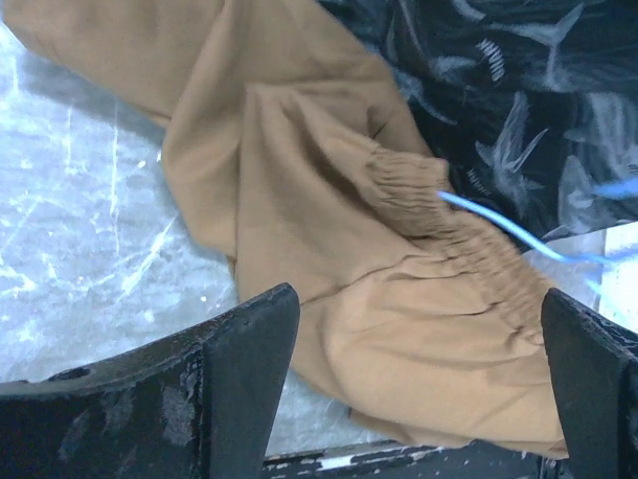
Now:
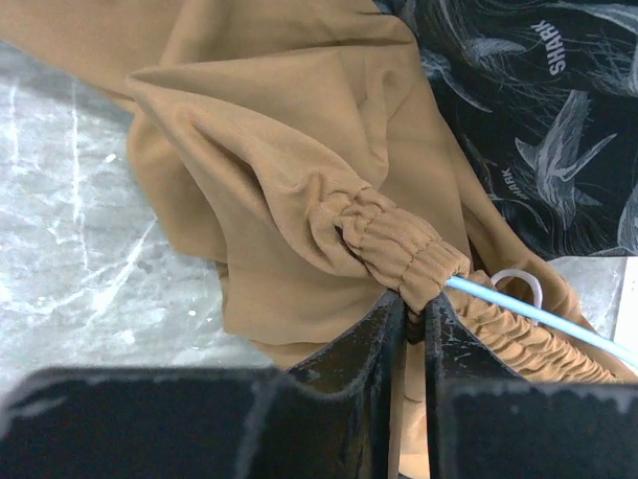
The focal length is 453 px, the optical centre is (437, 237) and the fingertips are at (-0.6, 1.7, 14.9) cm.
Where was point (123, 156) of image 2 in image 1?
[153, 162]
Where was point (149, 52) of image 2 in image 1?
[177, 79]
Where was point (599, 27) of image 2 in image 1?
[525, 42]
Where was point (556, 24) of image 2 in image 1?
[496, 41]
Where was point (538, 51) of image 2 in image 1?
[484, 64]
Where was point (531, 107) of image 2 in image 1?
[486, 116]
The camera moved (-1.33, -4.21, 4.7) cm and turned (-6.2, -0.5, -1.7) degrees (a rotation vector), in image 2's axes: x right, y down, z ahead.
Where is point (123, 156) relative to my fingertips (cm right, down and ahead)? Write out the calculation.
In image 1: (153, 162)
Lens distortion: small
With the camera's turn undone = (153, 162) rotated by (6.2, 0.5, 1.7) degrees = (155, 102)
Parallax in y = 102 - 156 = -54 px
Pixels from centre = 102 - 237 = -135 px
Depth = (focal length * move down - pixels from centre * move ahead) / parallax = (453 * (-4.21) - (-135) * 4.7) / (-54) = (-1907.13 - (-634.5)) / (-54) = -1272.63 / (-54) = 23.6 cm
Right of the camera: about -16.5 cm
Down from the camera: about -4.3 cm
Offset = (right, down, depth) - fingertips = (-16.5, -4.3, 23.6) - (-0.6, 1.7, 14.9) = (-15.9, -6.0, 8.7) cm
Would the fingertips close on that exact spot? no
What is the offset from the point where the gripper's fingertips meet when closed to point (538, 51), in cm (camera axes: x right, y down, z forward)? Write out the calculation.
In image 1: (484, 64)
Lens distortion: small
With the camera's turn undone = (484, 64) rotated by (6.2, 0.5, 1.7) degrees = (497, 7)
Parallax in y = 7 - 51 = -44 px
Pixels from centre = 7 - 237 = -230 px
Depth = (focal length * move down - pixels from centre * move ahead) / parallax = (453 * (-4.21) - (-230) * 4.7) / (-44) = (-1907.13 - (-1081)) / (-44) = -826.13 / (-44) = 18.8 cm
Right of the camera = (x - centre x) * depth / focal length = (538 - 437) * 18.8 / 453 = 4.2 cm
Down from the camera = (y - centre y) * depth / focal length = (51 - 237) * 18.8 / 453 = -7.7 cm
Offset = (right, down, depth) - fingertips = (4.2, -7.7, 18.8) - (-0.6, 1.7, 14.9) = (4.8, -9.4, 3.9) cm
Would the fingertips close on that exact spot? no
